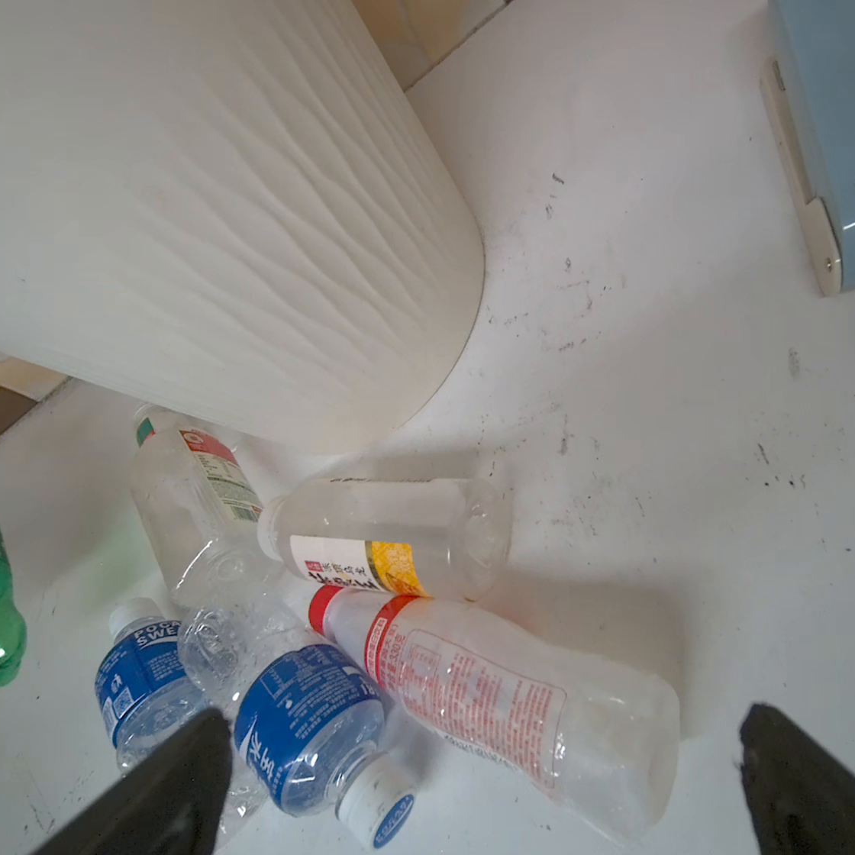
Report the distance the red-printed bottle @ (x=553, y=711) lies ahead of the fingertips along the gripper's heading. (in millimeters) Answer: That'd be 65 mm.
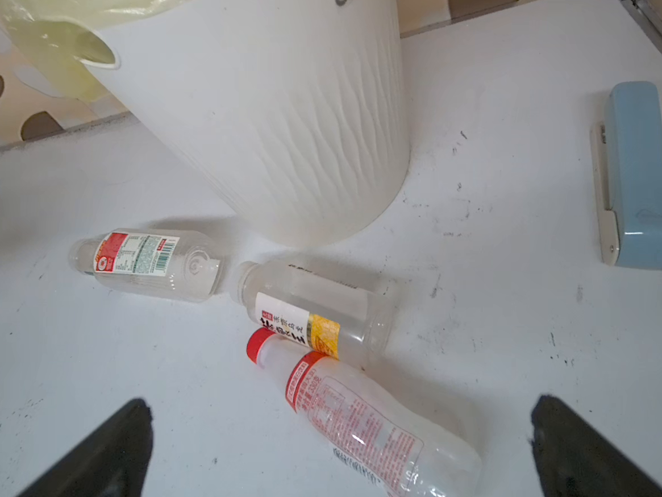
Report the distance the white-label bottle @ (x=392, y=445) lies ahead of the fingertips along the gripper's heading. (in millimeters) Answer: That'd be 91 mm.
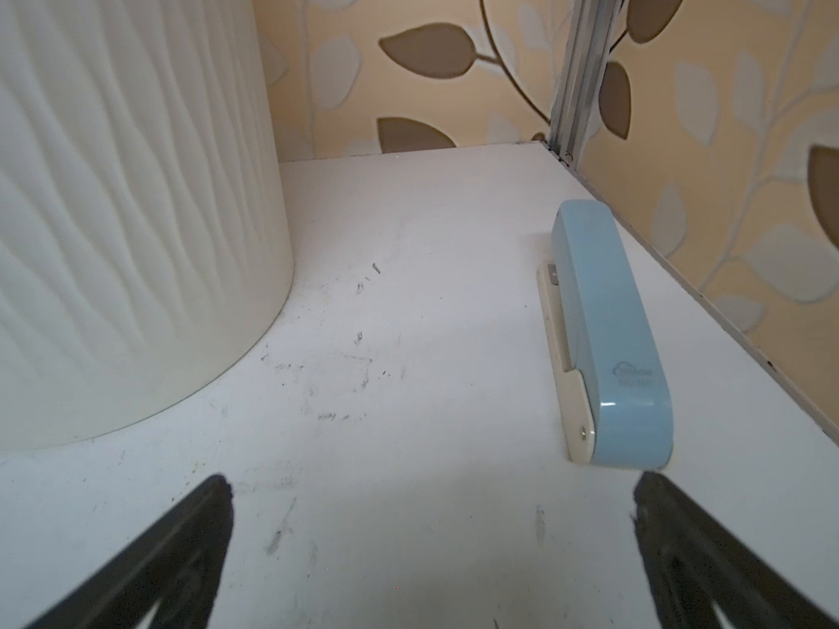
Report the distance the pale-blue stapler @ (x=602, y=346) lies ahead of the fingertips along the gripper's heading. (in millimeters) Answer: That'd be 94 mm.
